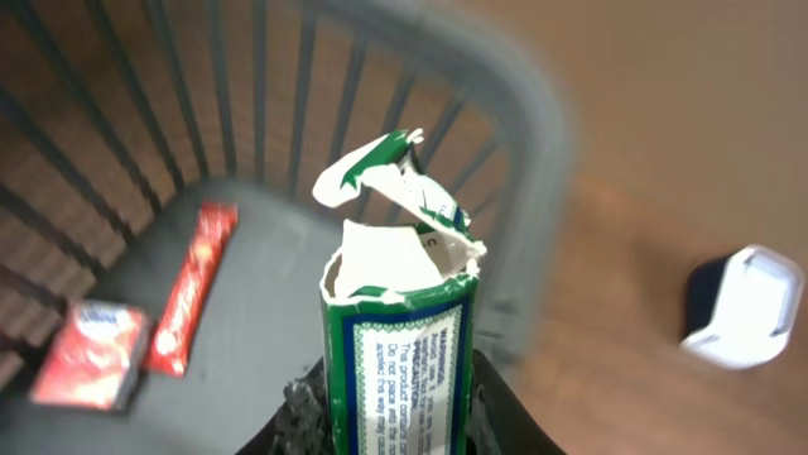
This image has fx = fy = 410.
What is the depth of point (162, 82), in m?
0.30
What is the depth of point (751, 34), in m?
0.39
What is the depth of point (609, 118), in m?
0.53
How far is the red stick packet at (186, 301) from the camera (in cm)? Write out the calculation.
True size: about 14.9 cm
Opposite edges: (163, 371), (220, 206)
Size in pixels = sqrt((220 - 163)^2 + (371 - 206)^2) = 175 px
Depth = focal length * true size / size in pixels = 410 * 14.9 / 175 = 34.9 cm
